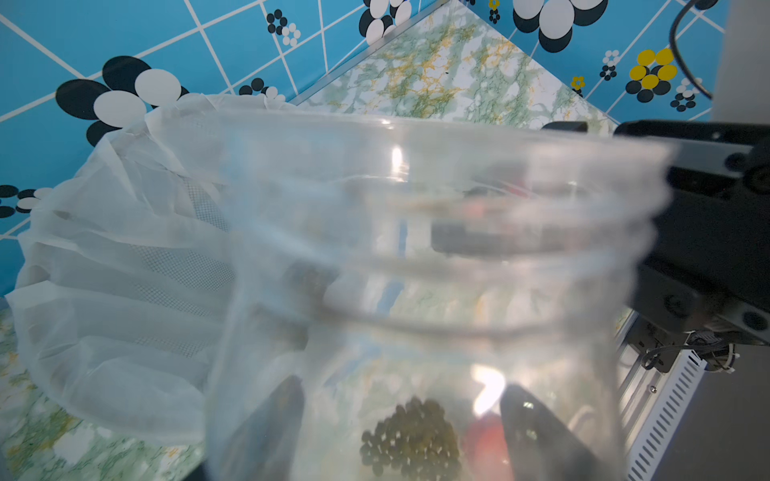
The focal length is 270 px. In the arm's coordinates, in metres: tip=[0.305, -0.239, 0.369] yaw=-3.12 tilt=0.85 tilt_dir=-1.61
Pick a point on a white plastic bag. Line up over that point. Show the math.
White plastic bag: pixel (118, 298)
Going straight down, the gripper lands at: (383, 348)
Offset right in the picture: about -0.217 m
Offset up in the picture: about 0.041 m
Picture right, in the arm's axes = (cos(yaw), sin(yaw)) = (cos(-3.12), sin(-3.12)) = (-1.000, -0.022)
Picture up, in the arm's axes = (-sin(yaw), cos(yaw)) = (0.022, -1.000)
Move = offset right * picture right + offset up * picture up = -0.217 * (-1.000, -0.022) + 0.041 * (0.022, -1.000) = (0.218, -0.036) m
Goal = tip + move = (0.305, -0.239) + (0.218, -0.036) = (0.523, -0.275) m
Length of the move = sqrt(0.218^2 + (-0.036)^2) = 0.221 m
Lined up already (within 0.02 m)? 0.221 >= 0.02, so no
